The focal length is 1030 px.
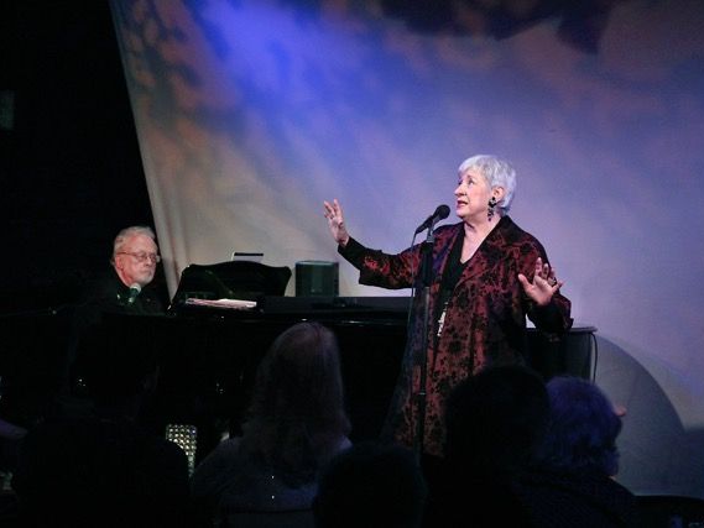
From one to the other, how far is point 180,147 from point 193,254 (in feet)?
2.34

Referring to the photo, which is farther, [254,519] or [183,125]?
[183,125]

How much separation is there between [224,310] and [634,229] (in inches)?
88.8

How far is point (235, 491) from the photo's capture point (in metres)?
2.72

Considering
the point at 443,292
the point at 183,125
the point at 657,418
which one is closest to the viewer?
the point at 443,292

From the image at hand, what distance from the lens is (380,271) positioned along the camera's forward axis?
4.64m

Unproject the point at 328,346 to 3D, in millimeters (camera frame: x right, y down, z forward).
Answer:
(-68, 240, 2977)

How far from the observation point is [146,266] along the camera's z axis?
5.50 meters

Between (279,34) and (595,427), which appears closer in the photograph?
(595,427)

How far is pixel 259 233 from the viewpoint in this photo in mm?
6712

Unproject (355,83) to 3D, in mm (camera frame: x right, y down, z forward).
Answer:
(22, -1087, 6191)

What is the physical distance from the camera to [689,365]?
5.50 metres

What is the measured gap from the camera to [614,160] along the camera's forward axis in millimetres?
5556

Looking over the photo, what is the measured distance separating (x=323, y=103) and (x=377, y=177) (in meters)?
0.57

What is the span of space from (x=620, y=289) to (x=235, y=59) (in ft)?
9.06

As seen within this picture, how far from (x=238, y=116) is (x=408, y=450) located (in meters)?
4.98

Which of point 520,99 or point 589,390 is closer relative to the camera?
point 589,390

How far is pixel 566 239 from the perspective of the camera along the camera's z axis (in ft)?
18.8

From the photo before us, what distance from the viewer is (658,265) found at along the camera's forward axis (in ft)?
18.1

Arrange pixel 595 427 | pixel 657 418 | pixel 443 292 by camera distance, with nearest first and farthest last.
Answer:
pixel 595 427 → pixel 443 292 → pixel 657 418

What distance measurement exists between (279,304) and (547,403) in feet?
9.07

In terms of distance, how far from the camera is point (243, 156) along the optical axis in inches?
262

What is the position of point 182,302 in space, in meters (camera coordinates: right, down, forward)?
(-0.85, 0.19, 5.15)
